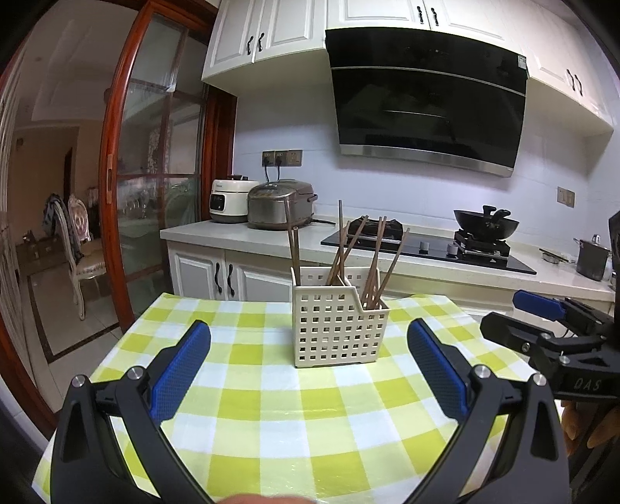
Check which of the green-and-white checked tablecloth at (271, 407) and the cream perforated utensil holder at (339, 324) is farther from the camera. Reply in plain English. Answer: The cream perforated utensil holder, I'd say.
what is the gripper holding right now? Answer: nothing, its jaws are open
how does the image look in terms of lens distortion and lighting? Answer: it's brightly lit and fairly clear, with wide-angle distortion and dark corners.
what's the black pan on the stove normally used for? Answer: it's normally used for frying or stir-frying food.
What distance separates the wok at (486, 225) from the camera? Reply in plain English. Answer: Its depth is about 68.8cm.
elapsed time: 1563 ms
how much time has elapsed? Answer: 1563 ms
